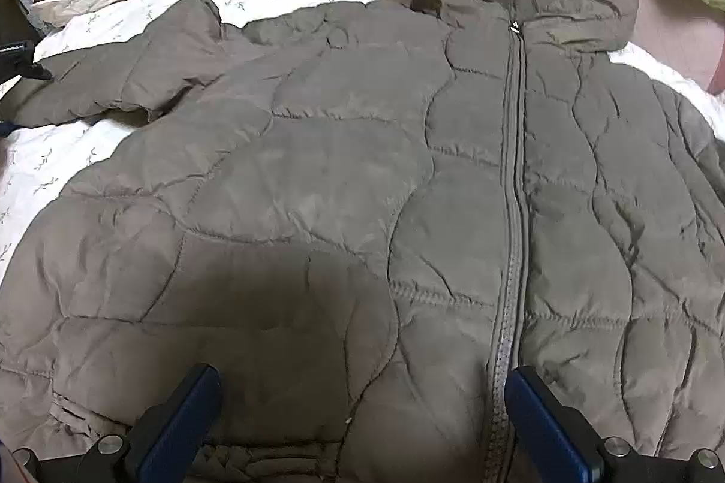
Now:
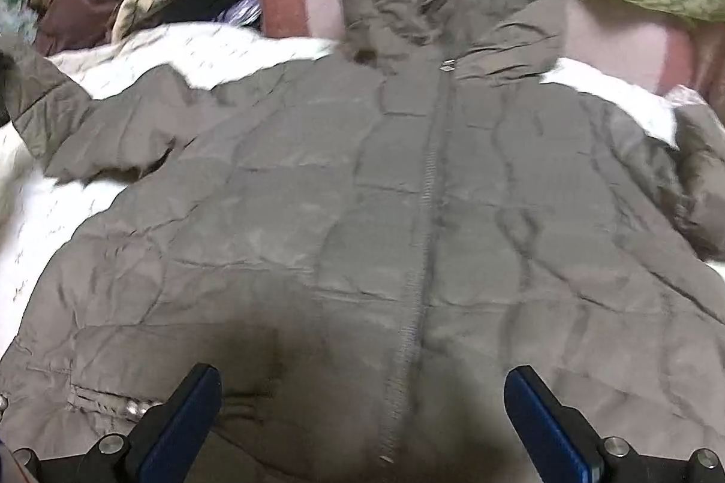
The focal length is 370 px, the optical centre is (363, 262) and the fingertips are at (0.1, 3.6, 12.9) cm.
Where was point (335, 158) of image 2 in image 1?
[401, 113]
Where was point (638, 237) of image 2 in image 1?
[718, 247]
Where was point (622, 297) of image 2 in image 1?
[723, 320]
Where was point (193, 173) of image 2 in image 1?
[219, 117]
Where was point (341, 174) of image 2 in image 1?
[411, 132]
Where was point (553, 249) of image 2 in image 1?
[656, 255]
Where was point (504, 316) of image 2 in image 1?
[621, 336]
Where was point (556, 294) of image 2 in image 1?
[669, 312]
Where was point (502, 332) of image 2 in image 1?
[619, 356]
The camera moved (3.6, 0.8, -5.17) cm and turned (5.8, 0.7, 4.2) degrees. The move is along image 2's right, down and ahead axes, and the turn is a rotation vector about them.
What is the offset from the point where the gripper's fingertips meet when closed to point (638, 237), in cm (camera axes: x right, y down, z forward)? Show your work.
In image 1: (718, 247)
Lens distortion: too large to triangulate
Depth ≈ 21.6 cm
Right of the camera ≈ 20.2 cm
Down from the camera ≈ -1.9 cm
Offset = (right, down, depth) - fingertips = (20.2, -1.9, 21.6) - (0.1, 3.6, 12.9) = (20.1, -5.5, 8.7) cm
Between the fingers? no
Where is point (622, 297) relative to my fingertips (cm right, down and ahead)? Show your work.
In image 1: (723, 320)
Lens distortion: too large to triangulate
Depth ≈ 16.7 cm
Right of the camera ≈ 14.3 cm
Down from the camera ≈ 1.9 cm
Offset = (right, down, depth) - fingertips = (14.3, 1.9, 16.7) - (0.1, 3.6, 12.9) = (14.2, -1.7, 3.8) cm
Between the fingers? no
